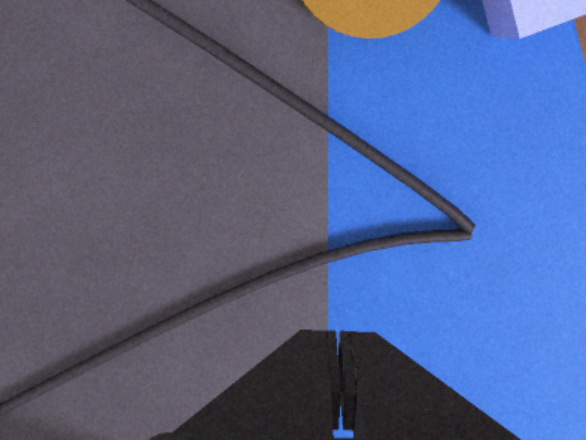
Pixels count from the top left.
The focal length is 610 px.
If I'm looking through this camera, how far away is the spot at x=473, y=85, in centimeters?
Close to 24.3 centimetres.

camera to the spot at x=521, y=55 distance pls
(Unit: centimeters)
Roughly 24.0 centimetres from the viewpoint.

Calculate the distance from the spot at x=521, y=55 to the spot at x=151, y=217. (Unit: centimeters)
Around 16.5 centimetres, point to point.

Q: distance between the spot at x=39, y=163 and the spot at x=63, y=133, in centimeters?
I get 1.7 centimetres.

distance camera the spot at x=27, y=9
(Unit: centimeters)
23.6 centimetres from the camera.

